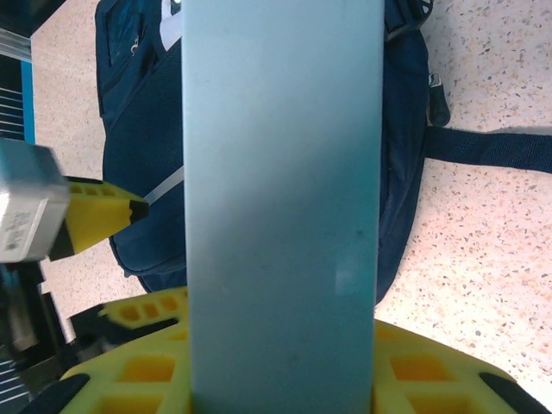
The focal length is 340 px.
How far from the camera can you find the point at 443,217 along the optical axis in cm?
25.5

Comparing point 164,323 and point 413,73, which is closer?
point 164,323

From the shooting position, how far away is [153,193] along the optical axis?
0.275 metres

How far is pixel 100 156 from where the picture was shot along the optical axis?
1.779 ft

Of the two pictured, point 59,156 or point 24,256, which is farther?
point 59,156

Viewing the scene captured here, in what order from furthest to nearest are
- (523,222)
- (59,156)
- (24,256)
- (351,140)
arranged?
(59,156) > (523,222) > (24,256) > (351,140)

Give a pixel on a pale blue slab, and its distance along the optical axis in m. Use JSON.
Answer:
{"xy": [280, 191], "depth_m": 0.056}

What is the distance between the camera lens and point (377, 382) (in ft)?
0.199

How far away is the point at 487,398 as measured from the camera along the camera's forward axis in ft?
0.181

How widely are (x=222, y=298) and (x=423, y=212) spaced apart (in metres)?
0.240

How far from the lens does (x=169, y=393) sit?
57 millimetres

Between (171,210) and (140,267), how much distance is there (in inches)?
2.36

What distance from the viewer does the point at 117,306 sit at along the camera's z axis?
169 millimetres

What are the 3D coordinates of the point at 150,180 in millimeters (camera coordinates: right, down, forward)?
(-105, -25, 280)

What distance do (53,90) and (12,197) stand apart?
0.651 metres

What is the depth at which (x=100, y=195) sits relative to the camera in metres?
0.239

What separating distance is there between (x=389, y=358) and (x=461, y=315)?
21.7 cm

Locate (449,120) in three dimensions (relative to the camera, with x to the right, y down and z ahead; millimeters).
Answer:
(130, -68, 253)
